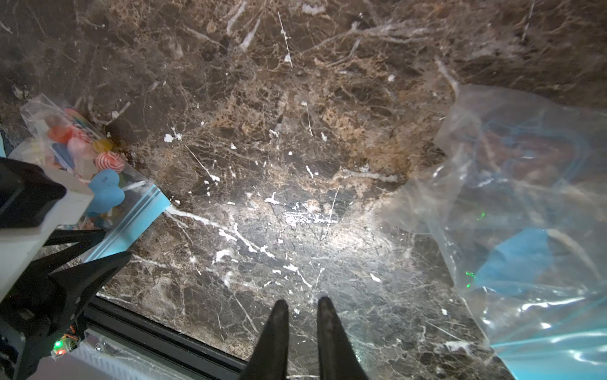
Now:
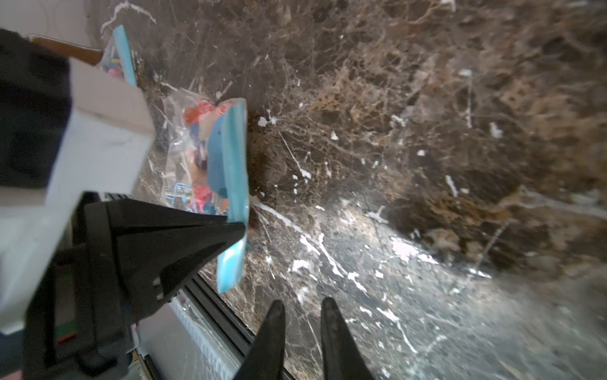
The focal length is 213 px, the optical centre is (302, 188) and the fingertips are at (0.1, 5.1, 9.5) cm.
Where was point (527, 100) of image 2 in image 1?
[334, 120]
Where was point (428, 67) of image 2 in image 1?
[284, 99]
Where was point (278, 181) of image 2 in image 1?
[192, 188]
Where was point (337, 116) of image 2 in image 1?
[233, 131]
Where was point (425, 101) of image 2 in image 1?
[286, 120]
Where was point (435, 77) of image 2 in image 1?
[289, 105]
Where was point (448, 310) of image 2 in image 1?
[322, 250]
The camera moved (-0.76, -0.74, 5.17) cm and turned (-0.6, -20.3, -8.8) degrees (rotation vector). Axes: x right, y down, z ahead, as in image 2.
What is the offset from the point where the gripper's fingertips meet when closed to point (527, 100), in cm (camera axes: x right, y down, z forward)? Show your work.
Match in image 1: (334, 120)
Lens distortion: small
Corrected for the turn = (334, 120) rotated by (0.6, 20.3, 8.8) degrees = (432, 121)
Shift in x = 432 - 527 = -95 px
Pixels from centre = 432 - 302 = 130 px
Depth = (focal length * move right - pixels from centre * move ahead) / shift = (213 * (-0.76) - 130 * 5.17) / (-95) = (-161.88 - 672.1) / (-95) = -833.98 / (-95) = 8.8 cm
Right of the camera ≈ 9.4 cm
Down from the camera ≈ -3.4 cm
Offset = (right, down, depth) - fingertips = (9.4, -3.4, 8.8) - (0.1, 5.1, 9.5) = (9.3, -8.5, -0.7) cm
Is that point where the fingertips would close? no
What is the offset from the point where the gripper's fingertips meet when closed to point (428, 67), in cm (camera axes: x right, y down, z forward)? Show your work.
Match in image 1: (284, 99)
Lens distortion: small
Corrected for the turn = (284, 99) rotated by (0.6, 20.3, 8.8) degrees = (376, 96)
Shift in x = 376 - 428 = -52 px
Pixels from centre = 376 - 302 = 74 px
Depth = (focal length * move right - pixels from centre * move ahead) / shift = (213 * (-0.76) - 74 * 5.17) / (-52) = (-161.88 - 382.58) / (-52) = -544.46 / (-52) = 10.5 cm
Right of the camera ≈ 6.3 cm
Down from the camera ≈ -5.6 cm
Offset = (right, down, depth) - fingertips = (6.3, -5.6, 10.5) - (0.1, 5.1, 9.5) = (6.2, -10.7, 1.0) cm
Is that point where the fingertips would close? no
